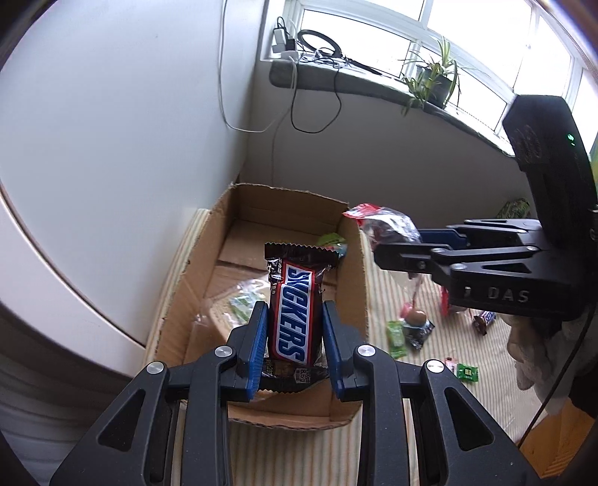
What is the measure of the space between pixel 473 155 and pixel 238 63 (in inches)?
30.03

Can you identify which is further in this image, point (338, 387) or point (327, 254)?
point (327, 254)

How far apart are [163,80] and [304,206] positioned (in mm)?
236

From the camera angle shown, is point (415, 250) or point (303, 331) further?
point (415, 250)

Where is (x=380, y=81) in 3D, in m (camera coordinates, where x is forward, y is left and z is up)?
(0.478, -0.239, 0.463)

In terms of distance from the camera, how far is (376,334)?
251 mm

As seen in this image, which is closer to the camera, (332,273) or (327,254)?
(327,254)

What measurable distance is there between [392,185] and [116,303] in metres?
0.786

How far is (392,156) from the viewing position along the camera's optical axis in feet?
2.047

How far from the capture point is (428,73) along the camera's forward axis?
1.346 ft

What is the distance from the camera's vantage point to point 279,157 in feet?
2.172

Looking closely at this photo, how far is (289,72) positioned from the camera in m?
0.464

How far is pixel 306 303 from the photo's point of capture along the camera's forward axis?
11.0cm

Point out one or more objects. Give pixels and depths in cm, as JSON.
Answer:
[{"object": "striped tablecloth", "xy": [390, 381], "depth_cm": 5.9}, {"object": "plant", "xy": [434, 82], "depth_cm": 41.5}, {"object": "chocolate ball candy", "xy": [415, 320], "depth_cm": 25.2}, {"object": "white wall", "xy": [131, 131], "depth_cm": 13.8}, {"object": "open cardboard box", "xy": [351, 269], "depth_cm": 25.5}]

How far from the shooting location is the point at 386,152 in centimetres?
61.9

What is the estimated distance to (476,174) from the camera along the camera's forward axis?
61.2cm

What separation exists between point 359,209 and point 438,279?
7.7 centimetres

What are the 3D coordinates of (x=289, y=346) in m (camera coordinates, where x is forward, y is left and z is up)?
(0.102, 0.002, -0.046)
